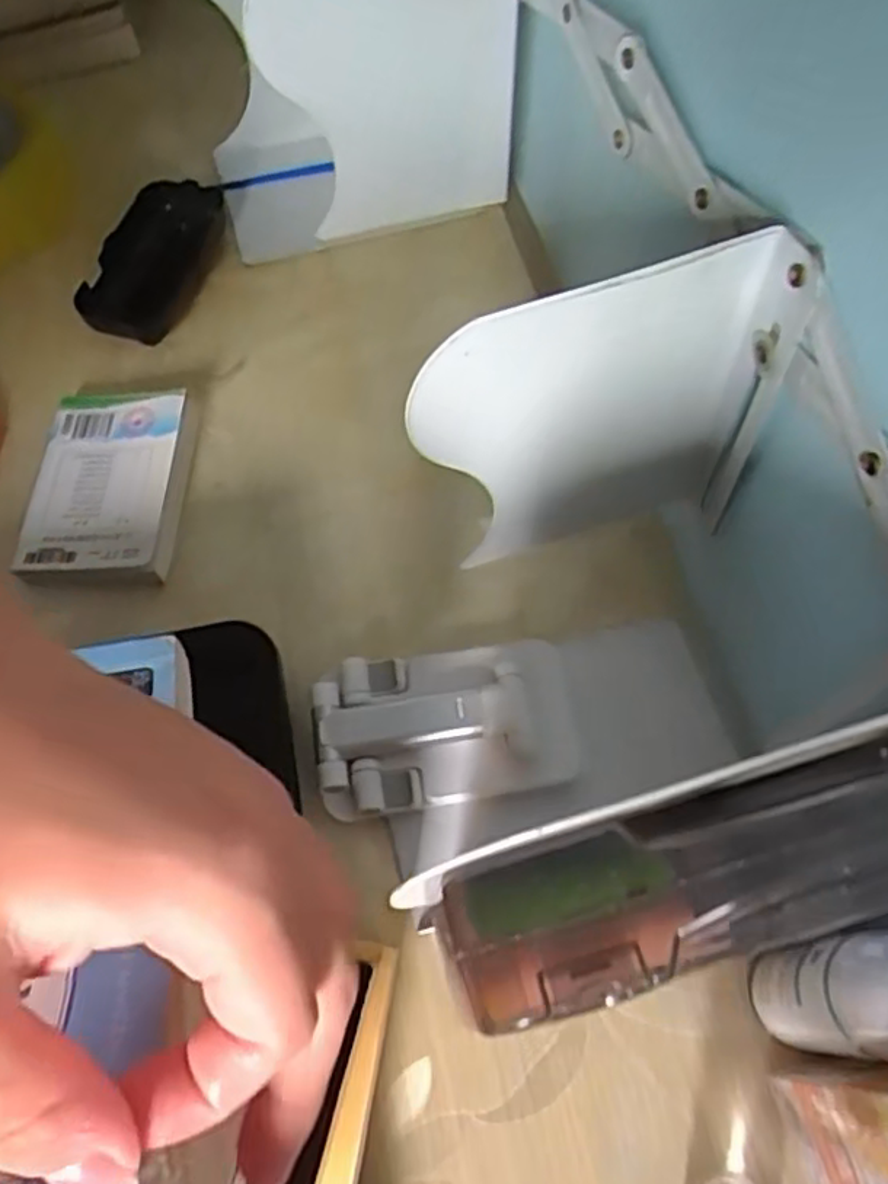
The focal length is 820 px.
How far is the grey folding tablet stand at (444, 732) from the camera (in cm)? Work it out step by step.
Opposite edges: (316, 745), (571, 706)
Physical span ≈ 10.8 cm
Span in pixels = sqrt((571 - 316)^2 + (745 - 706)^2) = 258 px
Depth = focal length * physical span / span in pixels = 820 * 10.8 / 258 = 34.3 cm
